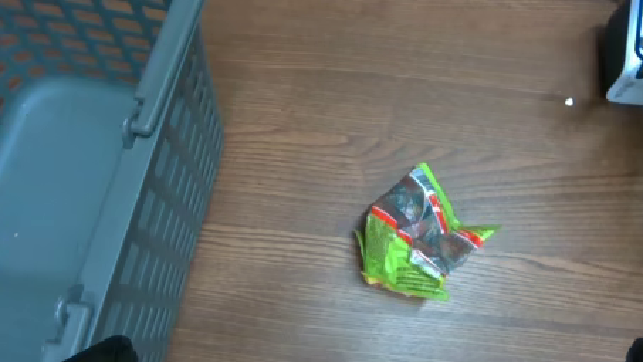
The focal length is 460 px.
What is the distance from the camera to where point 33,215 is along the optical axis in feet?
1.751

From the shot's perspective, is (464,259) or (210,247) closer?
(464,259)

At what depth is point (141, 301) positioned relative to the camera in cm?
34.5

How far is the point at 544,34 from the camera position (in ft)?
1.959

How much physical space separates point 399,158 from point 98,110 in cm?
35.6

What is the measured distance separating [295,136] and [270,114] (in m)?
0.043

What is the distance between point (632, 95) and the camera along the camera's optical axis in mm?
544

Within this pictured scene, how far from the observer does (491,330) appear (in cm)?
47.9

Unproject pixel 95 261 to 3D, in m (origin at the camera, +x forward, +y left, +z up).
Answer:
(0.240, 0.111, -0.040)

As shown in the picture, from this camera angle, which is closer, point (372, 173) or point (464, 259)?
point (464, 259)

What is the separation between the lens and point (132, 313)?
0.330m

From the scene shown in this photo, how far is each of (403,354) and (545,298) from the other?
173 mm

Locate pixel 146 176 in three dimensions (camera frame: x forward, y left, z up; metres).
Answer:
(0.264, 0.094, 0.002)

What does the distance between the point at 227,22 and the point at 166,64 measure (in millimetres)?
368

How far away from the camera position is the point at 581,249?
50.4 centimetres

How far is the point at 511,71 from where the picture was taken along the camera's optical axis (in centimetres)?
58.1

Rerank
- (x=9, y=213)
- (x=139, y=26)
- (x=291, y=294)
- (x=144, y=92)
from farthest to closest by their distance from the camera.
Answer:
(x=9, y=213) → (x=291, y=294) → (x=139, y=26) → (x=144, y=92)

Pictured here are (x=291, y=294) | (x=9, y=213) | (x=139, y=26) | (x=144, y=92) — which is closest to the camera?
(x=144, y=92)

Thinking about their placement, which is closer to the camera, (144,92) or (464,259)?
(144,92)

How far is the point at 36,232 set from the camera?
52.8 cm

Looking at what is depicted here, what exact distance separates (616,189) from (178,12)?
0.517 meters

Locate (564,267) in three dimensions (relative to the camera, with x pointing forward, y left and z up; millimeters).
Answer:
(498, -279, -99)

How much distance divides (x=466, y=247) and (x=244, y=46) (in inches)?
14.45
